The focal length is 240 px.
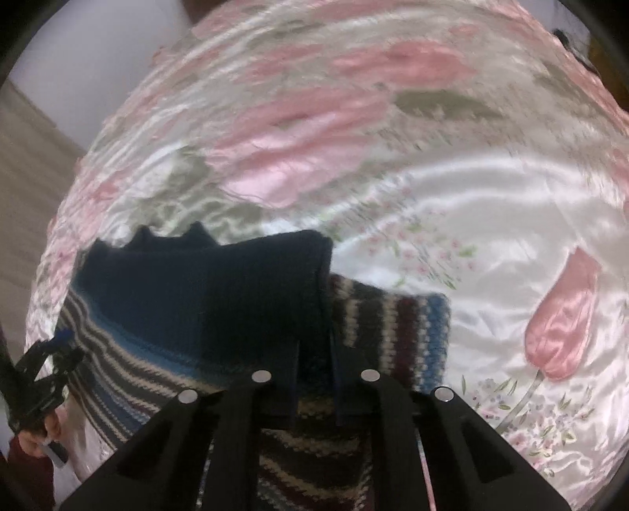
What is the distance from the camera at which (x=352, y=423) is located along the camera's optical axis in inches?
2.46

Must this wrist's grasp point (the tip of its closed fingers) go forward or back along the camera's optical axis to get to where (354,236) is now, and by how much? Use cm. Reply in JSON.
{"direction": "forward", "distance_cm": 3.5}

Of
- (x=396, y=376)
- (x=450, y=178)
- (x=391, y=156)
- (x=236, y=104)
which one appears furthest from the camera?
(x=236, y=104)

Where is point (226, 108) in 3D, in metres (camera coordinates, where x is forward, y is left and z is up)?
(0.299, 0.138, 0.248)

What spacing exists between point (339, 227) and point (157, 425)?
155 millimetres

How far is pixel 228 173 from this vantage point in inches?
9.35

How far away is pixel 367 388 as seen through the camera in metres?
0.072

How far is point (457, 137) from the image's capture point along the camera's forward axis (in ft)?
0.513

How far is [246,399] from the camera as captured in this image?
0.064 meters

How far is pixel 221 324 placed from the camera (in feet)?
0.488

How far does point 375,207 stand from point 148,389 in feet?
0.776

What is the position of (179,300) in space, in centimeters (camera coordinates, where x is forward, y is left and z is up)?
(17.1, 10.9, -2.7)

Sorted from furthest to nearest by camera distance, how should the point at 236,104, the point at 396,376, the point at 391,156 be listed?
1. the point at 236,104
2. the point at 391,156
3. the point at 396,376

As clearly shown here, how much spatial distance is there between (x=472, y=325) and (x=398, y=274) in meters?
0.057

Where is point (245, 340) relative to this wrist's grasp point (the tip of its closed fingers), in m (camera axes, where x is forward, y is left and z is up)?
(0.007, 0.042, -0.007)

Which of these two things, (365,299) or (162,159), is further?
(162,159)

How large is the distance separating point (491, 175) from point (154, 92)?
0.864m

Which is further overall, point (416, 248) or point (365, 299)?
point (416, 248)

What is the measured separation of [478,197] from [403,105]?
0.440 feet

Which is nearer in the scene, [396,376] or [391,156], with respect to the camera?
[396,376]

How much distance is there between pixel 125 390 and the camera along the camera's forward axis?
0.159 metres

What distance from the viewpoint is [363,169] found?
0.179 metres

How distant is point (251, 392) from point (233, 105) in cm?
38.5

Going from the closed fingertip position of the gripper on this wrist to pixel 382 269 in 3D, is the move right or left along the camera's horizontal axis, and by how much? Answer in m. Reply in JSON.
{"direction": "right", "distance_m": 0.042}

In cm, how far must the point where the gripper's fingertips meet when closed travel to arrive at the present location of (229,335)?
5.7

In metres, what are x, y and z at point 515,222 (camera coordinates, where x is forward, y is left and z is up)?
(0.121, -0.137, 0.031)

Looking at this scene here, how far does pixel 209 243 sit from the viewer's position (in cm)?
20.2
